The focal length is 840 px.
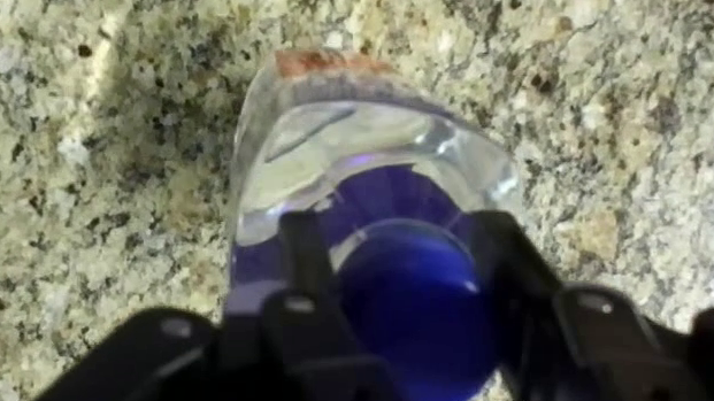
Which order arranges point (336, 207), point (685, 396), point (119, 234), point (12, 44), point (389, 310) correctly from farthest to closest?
point (119, 234)
point (12, 44)
point (336, 207)
point (389, 310)
point (685, 396)

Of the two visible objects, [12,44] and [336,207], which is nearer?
[336,207]

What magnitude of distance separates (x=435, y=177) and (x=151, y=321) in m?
0.090

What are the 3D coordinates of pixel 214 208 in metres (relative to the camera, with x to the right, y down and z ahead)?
(-0.059, 0.003, 0.346)

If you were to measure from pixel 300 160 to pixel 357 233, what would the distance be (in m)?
0.036

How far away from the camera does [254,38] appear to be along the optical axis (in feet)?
1.102

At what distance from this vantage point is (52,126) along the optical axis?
0.328 m

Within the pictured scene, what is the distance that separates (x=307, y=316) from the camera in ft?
0.408

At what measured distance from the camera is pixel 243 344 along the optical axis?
124 mm

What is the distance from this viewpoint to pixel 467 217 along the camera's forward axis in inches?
6.86

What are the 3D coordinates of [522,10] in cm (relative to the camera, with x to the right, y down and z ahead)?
(6.6, -7.7, 35.3)

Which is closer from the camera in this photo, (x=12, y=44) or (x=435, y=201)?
(x=435, y=201)

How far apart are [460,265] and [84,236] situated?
8.80 inches

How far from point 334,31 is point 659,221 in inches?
6.40

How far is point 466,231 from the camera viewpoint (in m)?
0.174

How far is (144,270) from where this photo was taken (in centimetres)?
34.6

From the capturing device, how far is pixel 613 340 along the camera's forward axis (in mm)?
123

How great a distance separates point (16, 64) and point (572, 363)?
0.271 metres

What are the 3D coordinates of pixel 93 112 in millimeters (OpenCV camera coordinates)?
(-106, -36, 330)

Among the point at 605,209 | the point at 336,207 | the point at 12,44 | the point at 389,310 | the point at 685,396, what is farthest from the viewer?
the point at 605,209

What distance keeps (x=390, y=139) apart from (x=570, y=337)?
0.270 feet

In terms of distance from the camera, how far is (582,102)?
364 mm

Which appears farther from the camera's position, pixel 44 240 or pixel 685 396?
pixel 44 240
